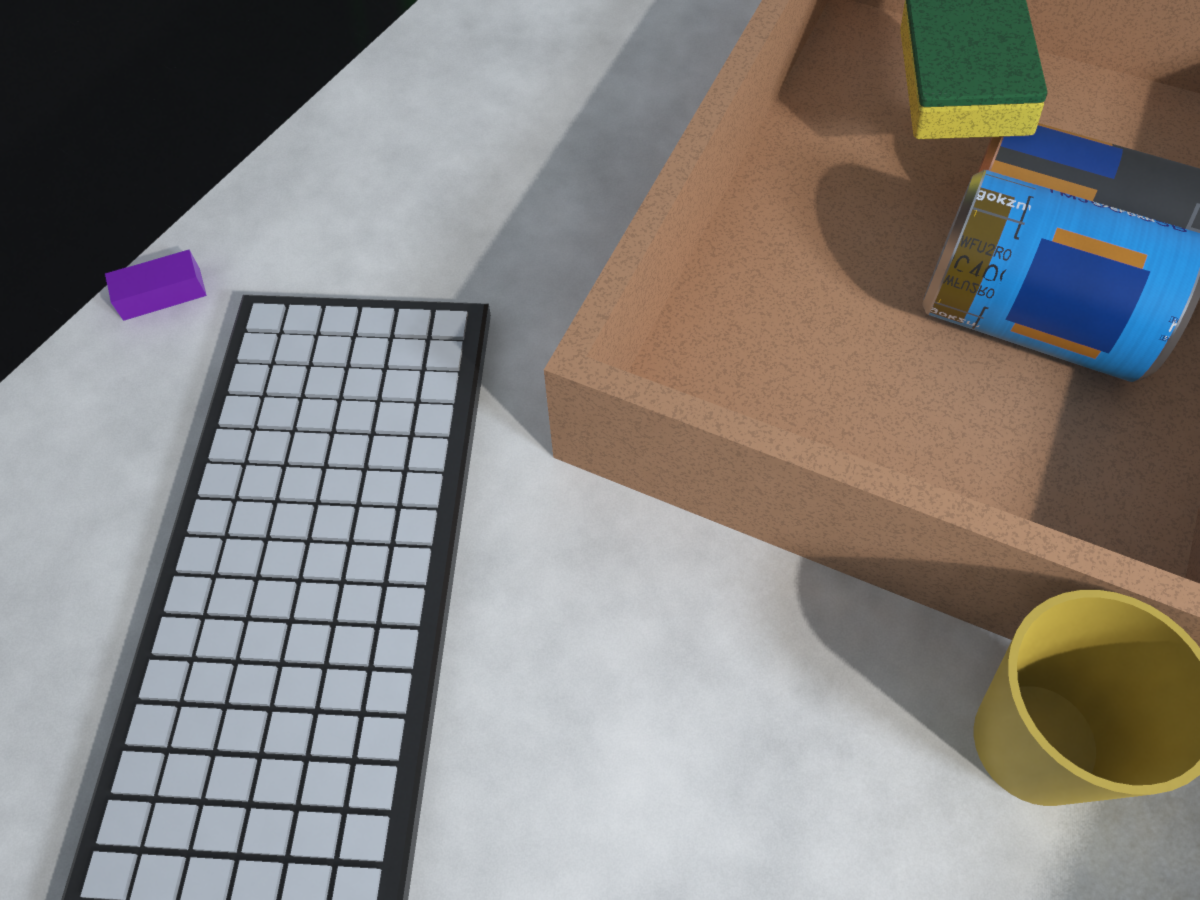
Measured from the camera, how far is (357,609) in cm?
43.5

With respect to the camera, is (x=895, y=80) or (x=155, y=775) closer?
(x=155, y=775)

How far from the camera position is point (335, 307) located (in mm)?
518

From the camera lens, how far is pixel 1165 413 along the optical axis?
19.48 inches

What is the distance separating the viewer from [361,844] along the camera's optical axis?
1.268 feet

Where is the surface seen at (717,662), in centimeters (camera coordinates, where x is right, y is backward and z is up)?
(5.1, -43.8, -9.2)

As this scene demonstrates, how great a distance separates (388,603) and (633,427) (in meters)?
0.130

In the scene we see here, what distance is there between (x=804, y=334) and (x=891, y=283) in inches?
2.35

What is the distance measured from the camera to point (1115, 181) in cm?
50.6

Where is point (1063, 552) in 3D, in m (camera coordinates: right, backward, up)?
(0.175, -0.380, -0.039)

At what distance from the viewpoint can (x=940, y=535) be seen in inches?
15.65

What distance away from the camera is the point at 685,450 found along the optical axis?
1.410 feet

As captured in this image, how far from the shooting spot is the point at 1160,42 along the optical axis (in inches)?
23.38

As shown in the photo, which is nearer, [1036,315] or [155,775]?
[155,775]

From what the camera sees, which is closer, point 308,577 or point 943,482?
point 308,577

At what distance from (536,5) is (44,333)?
129.3cm

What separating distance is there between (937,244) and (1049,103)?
0.457 feet

